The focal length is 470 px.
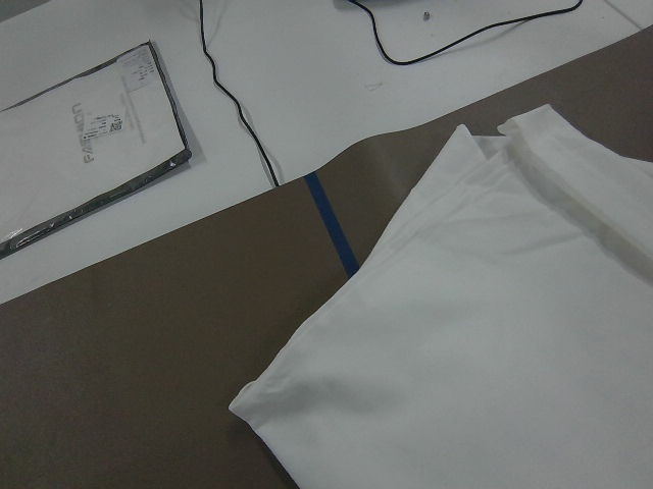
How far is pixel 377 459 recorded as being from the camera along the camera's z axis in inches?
10.66

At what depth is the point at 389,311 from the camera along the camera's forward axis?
31.2 cm

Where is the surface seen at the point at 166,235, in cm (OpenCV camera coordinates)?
(-12.9, -0.9, 38.2)

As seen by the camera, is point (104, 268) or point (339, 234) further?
point (104, 268)

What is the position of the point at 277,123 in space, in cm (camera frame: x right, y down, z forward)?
(-6.0, -14.8, 56.8)

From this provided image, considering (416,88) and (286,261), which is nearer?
(286,261)

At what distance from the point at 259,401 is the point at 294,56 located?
476mm

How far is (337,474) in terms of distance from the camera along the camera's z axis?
10.70 inches

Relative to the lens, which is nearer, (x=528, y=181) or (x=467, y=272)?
(x=467, y=272)

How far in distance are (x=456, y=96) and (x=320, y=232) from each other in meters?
0.280

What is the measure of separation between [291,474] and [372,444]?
0.051 m

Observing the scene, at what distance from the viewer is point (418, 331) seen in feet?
0.992

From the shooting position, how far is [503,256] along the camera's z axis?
31.5 cm

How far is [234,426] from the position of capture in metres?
0.299

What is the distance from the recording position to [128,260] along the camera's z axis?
0.379 metres

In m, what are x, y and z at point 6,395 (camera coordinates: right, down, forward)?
(-0.233, 0.108, 0.343)

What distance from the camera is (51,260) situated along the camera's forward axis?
536mm

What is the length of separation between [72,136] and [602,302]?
2.080 ft

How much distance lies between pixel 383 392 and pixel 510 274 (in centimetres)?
11.2

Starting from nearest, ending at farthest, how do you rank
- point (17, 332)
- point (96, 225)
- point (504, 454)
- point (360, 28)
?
point (504, 454)
point (17, 332)
point (96, 225)
point (360, 28)

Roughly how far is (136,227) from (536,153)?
0.415 metres

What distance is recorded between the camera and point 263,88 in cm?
60.5

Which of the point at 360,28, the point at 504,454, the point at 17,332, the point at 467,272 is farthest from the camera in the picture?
the point at 360,28
